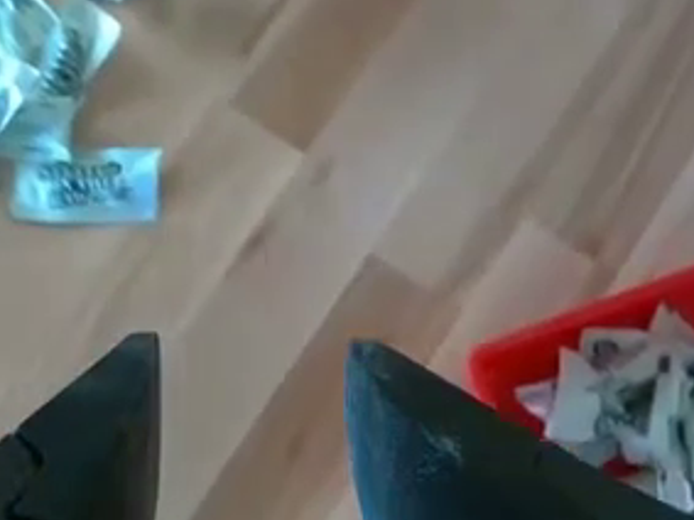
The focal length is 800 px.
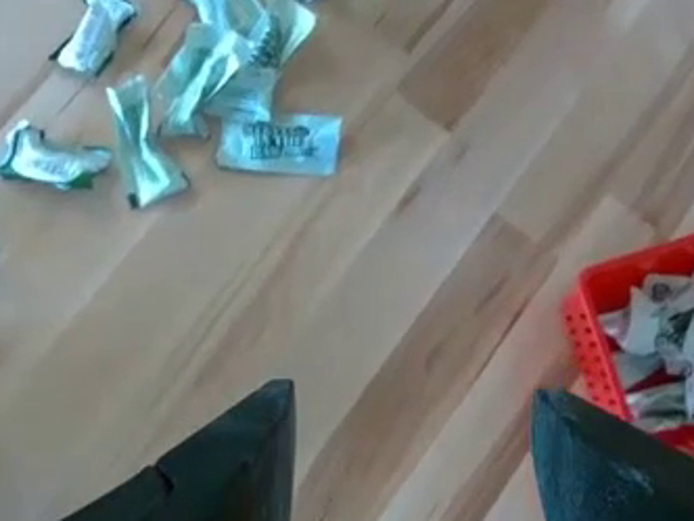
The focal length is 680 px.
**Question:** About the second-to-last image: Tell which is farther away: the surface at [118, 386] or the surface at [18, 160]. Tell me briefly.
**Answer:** That would be the surface at [18, 160].

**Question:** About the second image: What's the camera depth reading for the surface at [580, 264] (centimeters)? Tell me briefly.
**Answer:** I'd say 36.7 centimetres.

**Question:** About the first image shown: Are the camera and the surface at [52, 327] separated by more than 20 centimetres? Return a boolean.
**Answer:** true

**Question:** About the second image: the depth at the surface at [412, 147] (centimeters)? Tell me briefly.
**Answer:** Roughly 36.8 centimetres.

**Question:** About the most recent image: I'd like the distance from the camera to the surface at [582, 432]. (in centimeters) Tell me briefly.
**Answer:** Estimated at 8.5 centimetres.

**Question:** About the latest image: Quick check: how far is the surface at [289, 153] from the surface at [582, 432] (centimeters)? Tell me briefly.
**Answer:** Roughly 28.6 centimetres.

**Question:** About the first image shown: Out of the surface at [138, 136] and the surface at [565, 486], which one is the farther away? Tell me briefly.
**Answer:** The surface at [138, 136] is further away.

